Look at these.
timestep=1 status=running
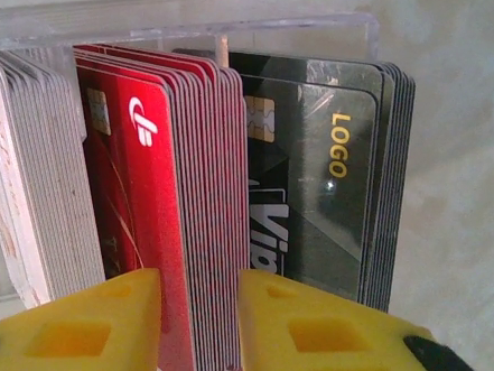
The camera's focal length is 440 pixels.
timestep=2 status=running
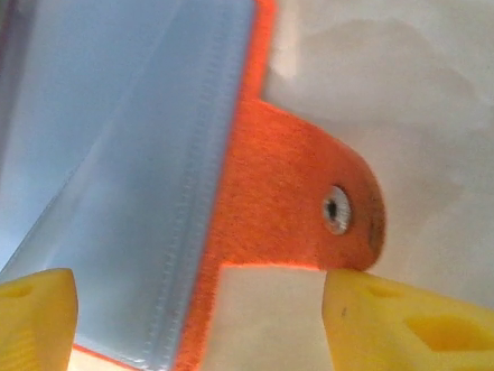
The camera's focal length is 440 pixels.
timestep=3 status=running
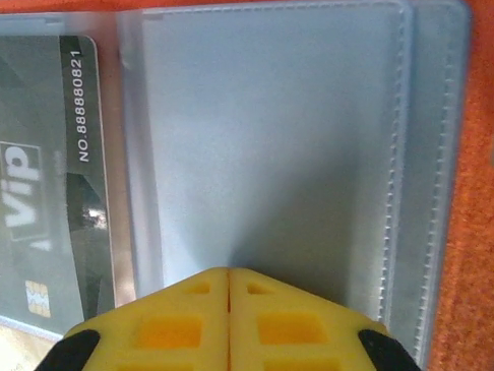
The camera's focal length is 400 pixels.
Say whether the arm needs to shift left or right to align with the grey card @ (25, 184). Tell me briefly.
Left, no doubt.

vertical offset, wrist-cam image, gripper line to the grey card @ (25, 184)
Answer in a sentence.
Nudge it 1.7 centimetres up.

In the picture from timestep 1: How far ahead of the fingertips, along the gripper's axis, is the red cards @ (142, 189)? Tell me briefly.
1.6 centimetres forward.

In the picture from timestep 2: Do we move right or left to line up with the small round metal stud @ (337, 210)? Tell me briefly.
Hmm, right.

